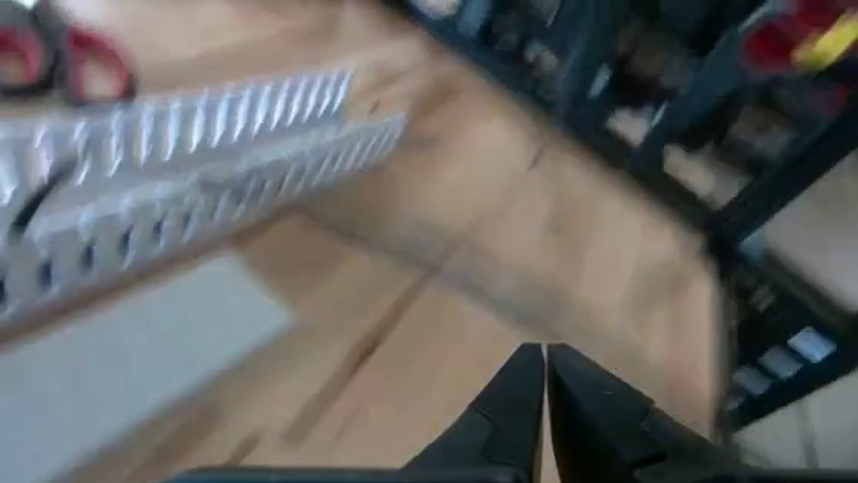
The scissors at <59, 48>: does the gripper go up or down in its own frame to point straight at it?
up

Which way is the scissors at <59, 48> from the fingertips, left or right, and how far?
left: 24.6 cm

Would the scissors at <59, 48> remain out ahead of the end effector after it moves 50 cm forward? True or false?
false

